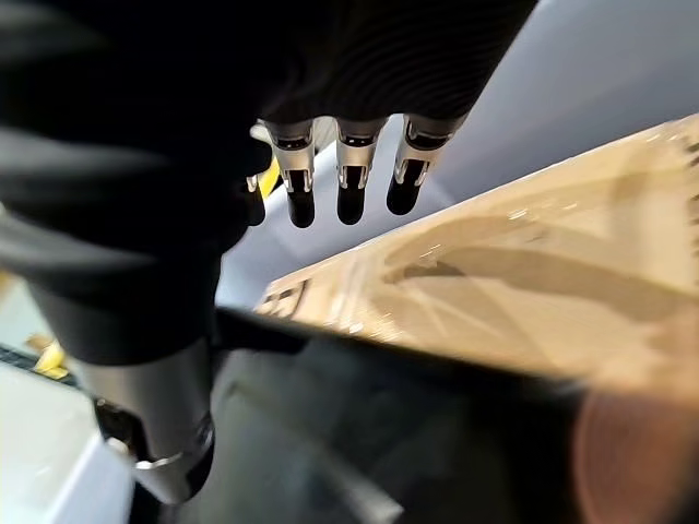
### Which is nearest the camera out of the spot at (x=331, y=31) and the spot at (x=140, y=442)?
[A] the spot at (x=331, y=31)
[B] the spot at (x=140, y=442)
[A]

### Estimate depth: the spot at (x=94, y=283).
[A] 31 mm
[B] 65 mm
[B]

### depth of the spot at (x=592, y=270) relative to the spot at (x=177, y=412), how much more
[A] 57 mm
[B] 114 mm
[A]

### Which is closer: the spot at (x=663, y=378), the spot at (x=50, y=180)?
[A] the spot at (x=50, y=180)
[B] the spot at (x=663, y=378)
[A]

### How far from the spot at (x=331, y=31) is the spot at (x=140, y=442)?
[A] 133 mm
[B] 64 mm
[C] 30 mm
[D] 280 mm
[A]

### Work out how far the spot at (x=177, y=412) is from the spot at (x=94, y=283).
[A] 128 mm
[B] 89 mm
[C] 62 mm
[C]

